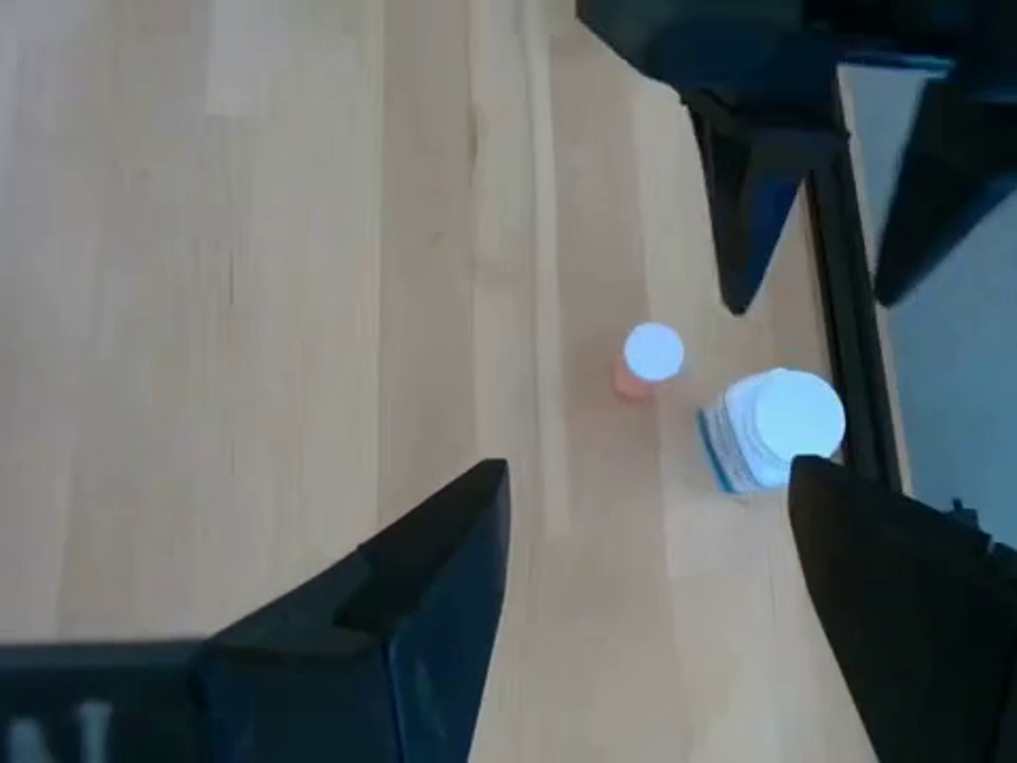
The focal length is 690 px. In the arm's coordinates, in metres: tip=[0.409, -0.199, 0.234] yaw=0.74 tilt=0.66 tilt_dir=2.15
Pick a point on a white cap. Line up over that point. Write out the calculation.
White cap: pixel (651, 350)
Going straight down, the gripper lands at: (558, 556)
Error right in the picture ≈ 0.035 m
Error up in the picture ≈ 0.086 m
Picture right, in the arm's axes = (cos(yaw), sin(yaw)) = (cos(0.74), sin(0.74)) = (0.738, 0.674)
Picture up, in the arm's axes = (-sin(yaw), cos(yaw)) = (-0.674, 0.738)
Move = error right * picture right + error up * picture up = 0.035 * (0.738, 0.674) + 0.086 * (-0.674, 0.738) = (-0.032, 0.087) m
Target = tip + move = (0.409, -0.199) + (-0.032, 0.087) = (0.377, -0.112) m
Length of the move = sqrt((-0.032)^2 + 0.087^2) = 0.093 m
Lined up before the move (within 0.02 m)? 0.093 >= 0.02, so no
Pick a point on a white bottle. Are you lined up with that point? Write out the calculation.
White bottle: pixel (774, 420)
Going straight down, the gripper lands at: (558, 556)
Error right in the picture ≈ 0.081 m
Error up in the picture ≈ 0.050 m
Picture right, in the arm's axes = (cos(yaw), sin(yaw)) = (cos(0.74), sin(0.74)) = (0.738, 0.674)
Picture up, in the arm's axes = (-sin(yaw), cos(yaw)) = (-0.674, 0.738)
Move = error right * picture right + error up * picture up = 0.081 * (0.738, 0.674) + 0.050 * (-0.674, 0.738) = (0.026, 0.091) m
Target = tip + move = (0.409, -0.199) + (0.026, 0.091) = (0.435, -0.108) m
Length of the move = sqrt(0.026^2 + 0.091^2) = 0.095 m
Lined up (within 0.02 m)? 0.095 >= 0.02, so no
